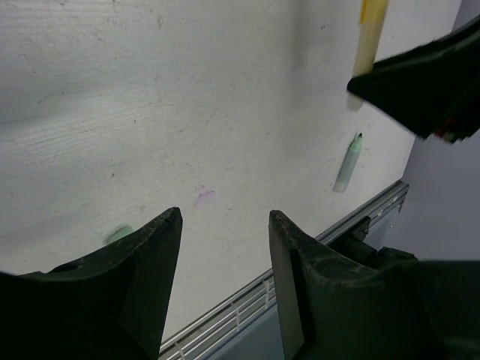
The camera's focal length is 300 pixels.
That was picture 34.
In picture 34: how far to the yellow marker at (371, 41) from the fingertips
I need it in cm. 20.4 centimetres
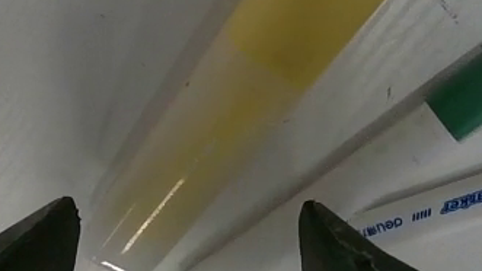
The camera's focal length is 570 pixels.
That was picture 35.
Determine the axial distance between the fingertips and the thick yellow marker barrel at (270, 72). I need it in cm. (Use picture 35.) 1.0 centimetres
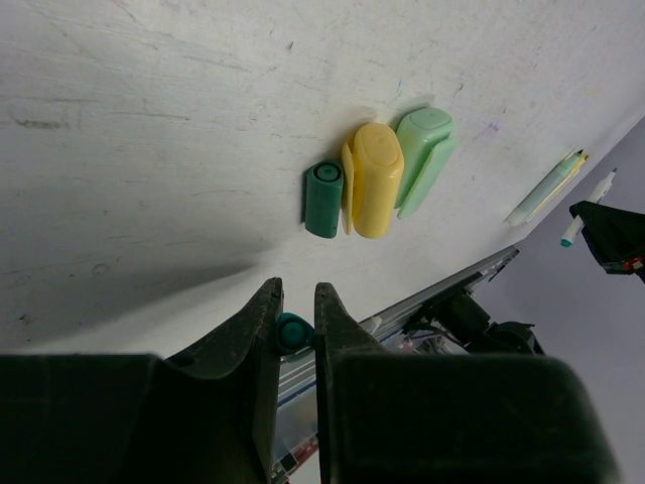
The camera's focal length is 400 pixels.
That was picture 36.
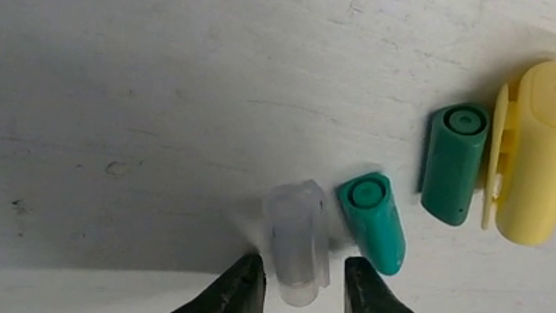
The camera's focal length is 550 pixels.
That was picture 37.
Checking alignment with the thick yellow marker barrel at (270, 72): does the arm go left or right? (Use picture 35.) Right
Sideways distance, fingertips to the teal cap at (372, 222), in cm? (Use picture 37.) 1.7 centimetres right
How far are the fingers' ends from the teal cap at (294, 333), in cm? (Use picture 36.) 2.4 centimetres
